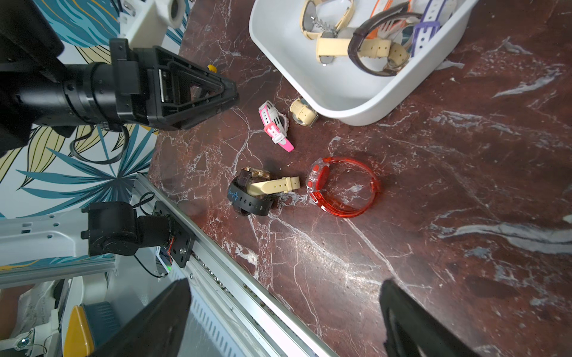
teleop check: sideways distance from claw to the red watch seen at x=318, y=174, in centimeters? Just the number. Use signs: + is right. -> 4.1
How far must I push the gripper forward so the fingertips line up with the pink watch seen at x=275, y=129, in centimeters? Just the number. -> 21.0
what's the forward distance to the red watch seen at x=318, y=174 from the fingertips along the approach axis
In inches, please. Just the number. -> 5.6
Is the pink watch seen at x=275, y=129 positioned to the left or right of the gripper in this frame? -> left
